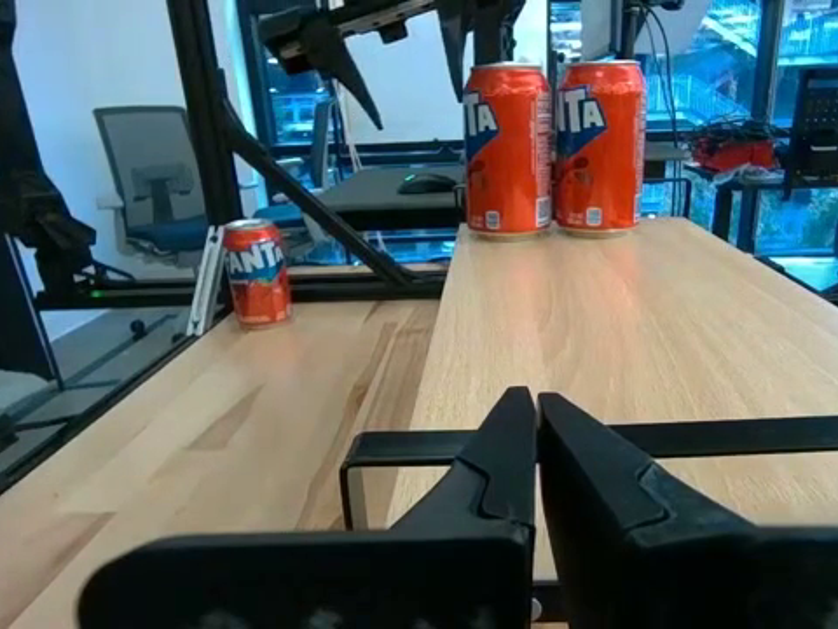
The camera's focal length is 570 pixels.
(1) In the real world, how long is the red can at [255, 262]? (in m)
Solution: 0.130 meters
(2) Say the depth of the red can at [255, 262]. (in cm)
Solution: 67.1 centimeters
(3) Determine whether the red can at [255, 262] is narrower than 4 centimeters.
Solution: no
